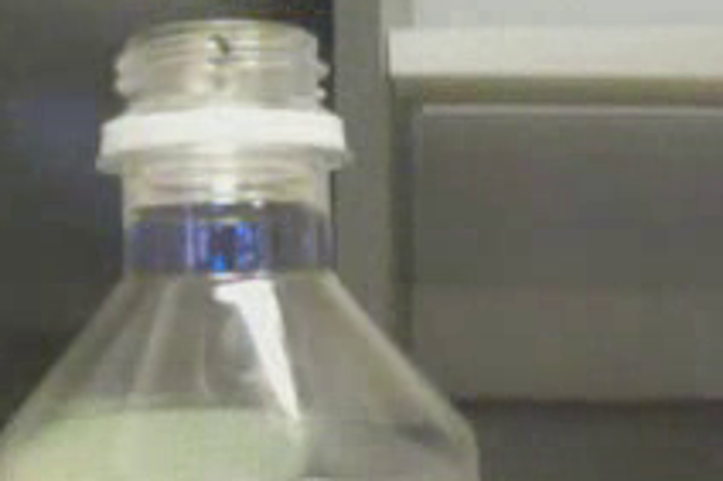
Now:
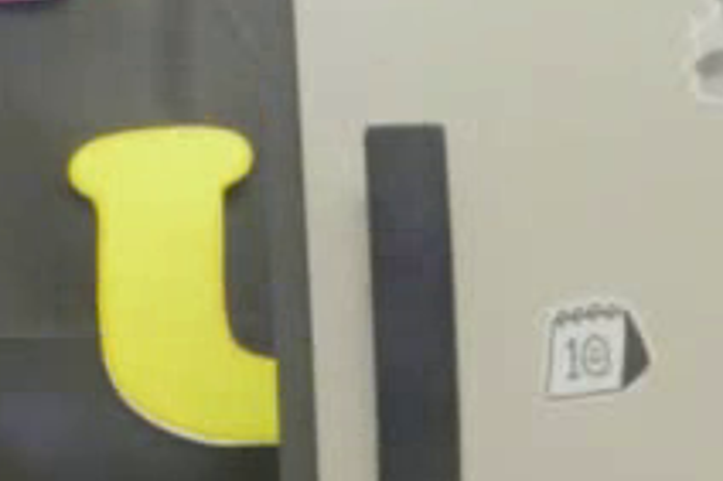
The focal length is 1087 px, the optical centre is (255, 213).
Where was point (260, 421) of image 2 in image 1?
out of view
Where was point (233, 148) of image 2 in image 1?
out of view
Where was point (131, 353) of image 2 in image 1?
out of view
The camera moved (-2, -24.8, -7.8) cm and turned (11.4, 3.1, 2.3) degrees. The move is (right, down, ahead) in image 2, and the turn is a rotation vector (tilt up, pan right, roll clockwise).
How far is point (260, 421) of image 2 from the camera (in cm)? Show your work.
Match in image 1: out of view, so can't triangulate
Depth by eye ~ 91.6 cm
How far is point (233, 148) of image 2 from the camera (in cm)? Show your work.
Match in image 1: out of view, so can't triangulate
Depth by eye ~ 99.2 cm
